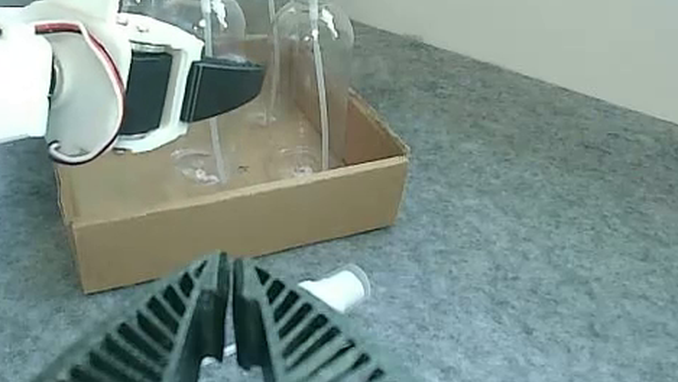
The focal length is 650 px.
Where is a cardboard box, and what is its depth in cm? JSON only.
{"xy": [138, 220], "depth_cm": 25.9}
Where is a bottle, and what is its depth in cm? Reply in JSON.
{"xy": [314, 32], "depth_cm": 30.3}
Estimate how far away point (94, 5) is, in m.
0.22
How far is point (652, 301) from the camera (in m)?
0.29
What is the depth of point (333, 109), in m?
0.33
